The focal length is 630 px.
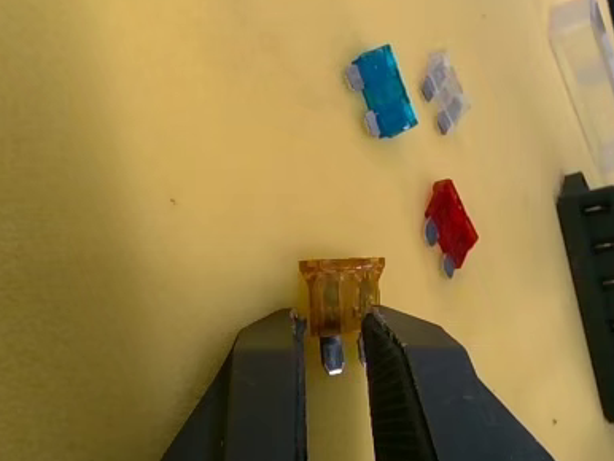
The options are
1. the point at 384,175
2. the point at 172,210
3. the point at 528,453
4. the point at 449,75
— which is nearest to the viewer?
the point at 528,453

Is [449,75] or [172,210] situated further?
[449,75]

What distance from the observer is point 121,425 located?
2.81 inches

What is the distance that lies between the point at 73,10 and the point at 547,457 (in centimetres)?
7.9

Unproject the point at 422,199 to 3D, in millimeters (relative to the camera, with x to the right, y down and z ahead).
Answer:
(27, -7, 152)

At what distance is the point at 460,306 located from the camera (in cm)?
15.6

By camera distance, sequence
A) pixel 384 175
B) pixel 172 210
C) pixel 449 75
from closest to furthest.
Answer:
pixel 172 210, pixel 384 175, pixel 449 75

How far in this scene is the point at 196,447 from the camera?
0.07m

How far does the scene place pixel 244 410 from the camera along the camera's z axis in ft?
0.23

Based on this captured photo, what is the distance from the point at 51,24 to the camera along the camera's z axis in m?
0.08

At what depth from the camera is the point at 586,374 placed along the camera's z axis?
246 millimetres

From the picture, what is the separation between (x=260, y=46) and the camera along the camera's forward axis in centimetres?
11.3

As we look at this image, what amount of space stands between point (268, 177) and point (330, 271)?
0.061ft

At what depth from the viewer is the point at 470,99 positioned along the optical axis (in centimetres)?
20.2

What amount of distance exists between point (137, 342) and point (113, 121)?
0.03 metres

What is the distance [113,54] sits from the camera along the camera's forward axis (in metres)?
0.09

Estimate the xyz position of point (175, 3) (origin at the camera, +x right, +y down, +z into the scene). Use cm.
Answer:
(-2.0, -3.5, 9.8)

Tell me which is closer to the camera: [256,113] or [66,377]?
[66,377]

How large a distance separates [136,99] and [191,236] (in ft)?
0.07

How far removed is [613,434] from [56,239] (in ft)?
0.84

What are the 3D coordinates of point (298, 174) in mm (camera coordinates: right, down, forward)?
(-2, -10, 113)

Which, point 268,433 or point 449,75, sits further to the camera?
point 449,75

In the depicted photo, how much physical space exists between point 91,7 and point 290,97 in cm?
4.1
